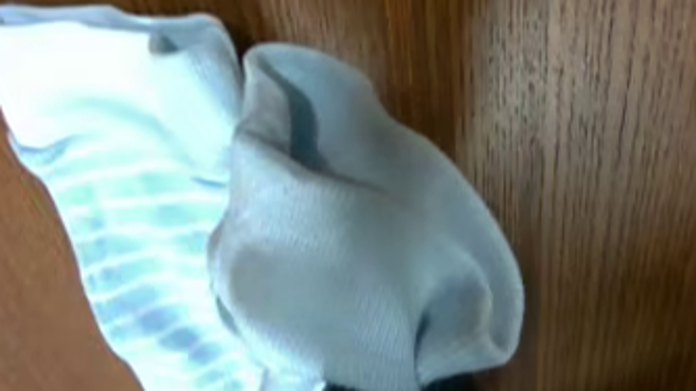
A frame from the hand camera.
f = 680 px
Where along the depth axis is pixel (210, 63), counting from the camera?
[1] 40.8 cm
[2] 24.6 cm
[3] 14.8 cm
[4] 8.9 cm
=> 3
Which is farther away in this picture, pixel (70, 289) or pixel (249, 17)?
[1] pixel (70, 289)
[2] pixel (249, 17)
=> 1
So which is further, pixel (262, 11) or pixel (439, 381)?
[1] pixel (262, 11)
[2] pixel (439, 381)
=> 1
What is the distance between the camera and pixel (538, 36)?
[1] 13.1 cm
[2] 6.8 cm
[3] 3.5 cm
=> 1
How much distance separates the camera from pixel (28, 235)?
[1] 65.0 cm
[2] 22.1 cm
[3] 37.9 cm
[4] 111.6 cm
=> 2
